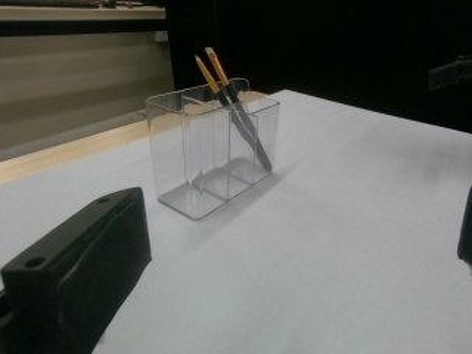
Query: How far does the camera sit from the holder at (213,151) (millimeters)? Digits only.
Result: 273
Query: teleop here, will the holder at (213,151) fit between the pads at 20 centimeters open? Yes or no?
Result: Yes
